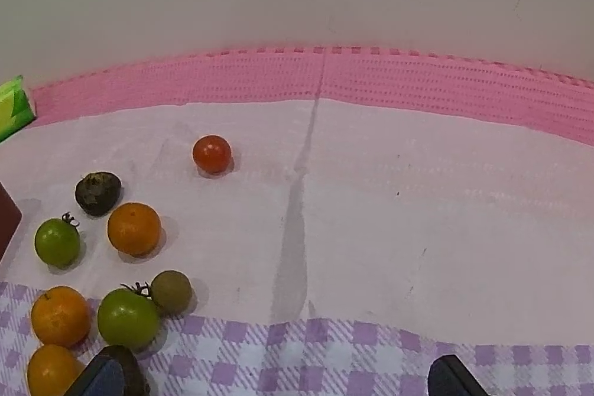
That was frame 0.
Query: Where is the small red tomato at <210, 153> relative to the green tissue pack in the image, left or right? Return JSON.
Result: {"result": "right"}
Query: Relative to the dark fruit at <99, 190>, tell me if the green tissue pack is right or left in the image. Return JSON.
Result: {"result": "left"}
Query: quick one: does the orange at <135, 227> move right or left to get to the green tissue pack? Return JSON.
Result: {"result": "left"}
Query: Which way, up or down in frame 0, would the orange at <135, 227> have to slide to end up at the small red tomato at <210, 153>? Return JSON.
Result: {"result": "up"}
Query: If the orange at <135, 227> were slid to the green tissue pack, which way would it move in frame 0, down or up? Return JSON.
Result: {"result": "up"}
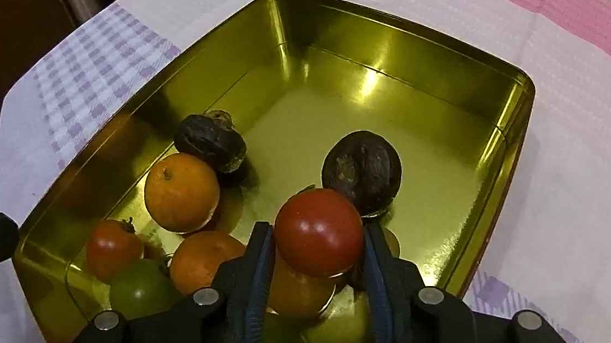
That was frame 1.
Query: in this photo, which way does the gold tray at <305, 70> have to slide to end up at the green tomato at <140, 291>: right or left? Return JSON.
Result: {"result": "left"}
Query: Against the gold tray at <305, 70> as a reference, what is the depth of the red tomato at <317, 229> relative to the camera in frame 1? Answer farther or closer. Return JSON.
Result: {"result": "closer"}
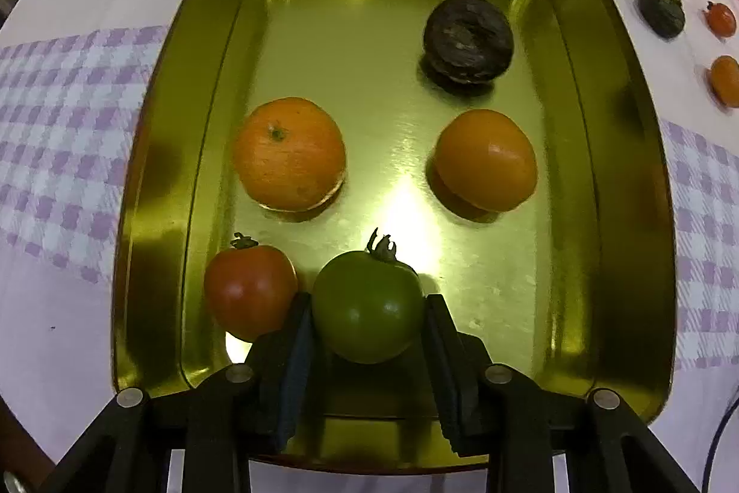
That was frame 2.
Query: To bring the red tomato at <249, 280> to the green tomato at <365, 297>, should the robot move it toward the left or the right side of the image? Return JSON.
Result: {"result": "right"}
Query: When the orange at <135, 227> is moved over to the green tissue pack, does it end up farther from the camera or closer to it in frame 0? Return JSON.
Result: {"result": "farther"}
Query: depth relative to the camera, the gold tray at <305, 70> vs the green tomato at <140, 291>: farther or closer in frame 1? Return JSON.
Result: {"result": "farther"}
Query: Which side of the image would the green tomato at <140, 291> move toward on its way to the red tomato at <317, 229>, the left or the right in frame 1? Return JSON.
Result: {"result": "right"}
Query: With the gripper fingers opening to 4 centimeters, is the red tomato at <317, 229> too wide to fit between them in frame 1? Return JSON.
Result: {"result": false}
